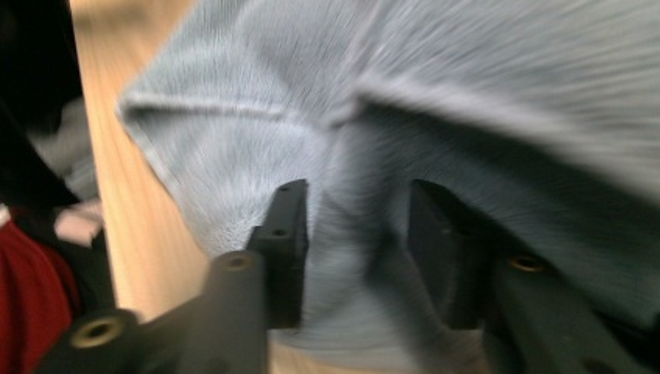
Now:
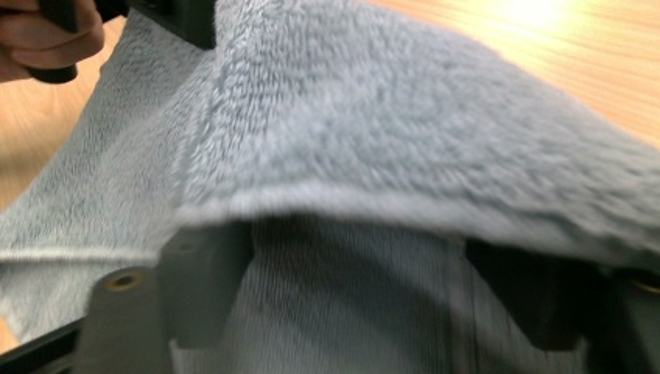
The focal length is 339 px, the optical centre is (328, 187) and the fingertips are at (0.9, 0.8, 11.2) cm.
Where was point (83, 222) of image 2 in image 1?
[230, 77]
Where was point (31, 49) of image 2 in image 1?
out of view
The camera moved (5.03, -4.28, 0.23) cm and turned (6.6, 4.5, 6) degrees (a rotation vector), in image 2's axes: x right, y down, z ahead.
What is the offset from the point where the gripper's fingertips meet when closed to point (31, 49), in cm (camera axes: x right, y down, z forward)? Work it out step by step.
Match in image 1: out of view, so can't triangulate
Estimated depth ≈ 19.1 cm
Right of the camera ≈ -16.9 cm
Down from the camera ≈ -7.9 cm
Offset = (right, down, depth) - fingertips = (-16.9, -7.9, 19.1) - (0.9, 0.8, 11.2) = (-17.8, -8.7, 7.9) cm
Between the fingers? no
